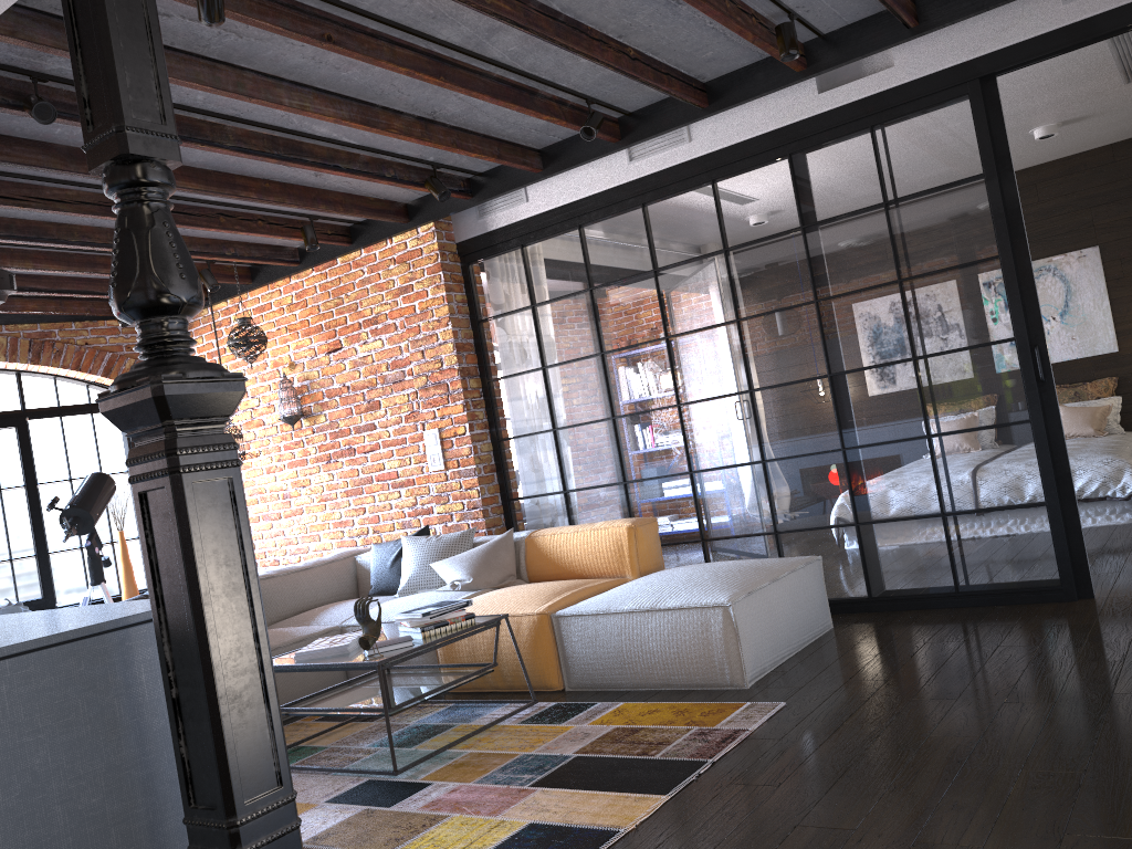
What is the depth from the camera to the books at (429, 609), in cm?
399.1
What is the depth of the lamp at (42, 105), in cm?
356.2
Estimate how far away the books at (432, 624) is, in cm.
398.8
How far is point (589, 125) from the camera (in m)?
4.74
